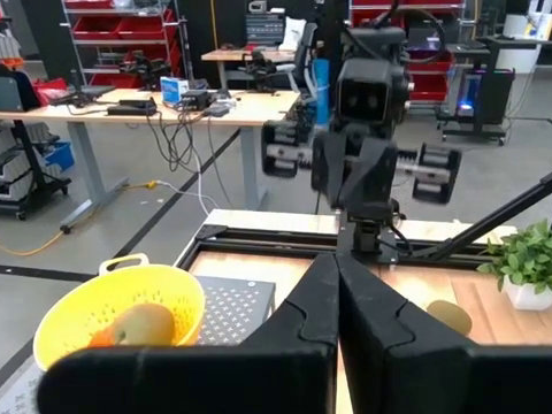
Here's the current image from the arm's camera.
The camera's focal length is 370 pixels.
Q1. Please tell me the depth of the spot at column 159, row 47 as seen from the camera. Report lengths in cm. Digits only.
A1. 448.8

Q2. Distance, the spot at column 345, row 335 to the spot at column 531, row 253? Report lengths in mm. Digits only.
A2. 614

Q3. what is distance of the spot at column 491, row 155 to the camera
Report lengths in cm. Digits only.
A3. 334.1

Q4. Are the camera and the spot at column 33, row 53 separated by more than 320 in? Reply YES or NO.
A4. NO

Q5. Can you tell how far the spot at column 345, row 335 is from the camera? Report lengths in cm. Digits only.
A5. 8.7

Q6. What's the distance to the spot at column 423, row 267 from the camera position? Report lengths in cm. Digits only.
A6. 74.2

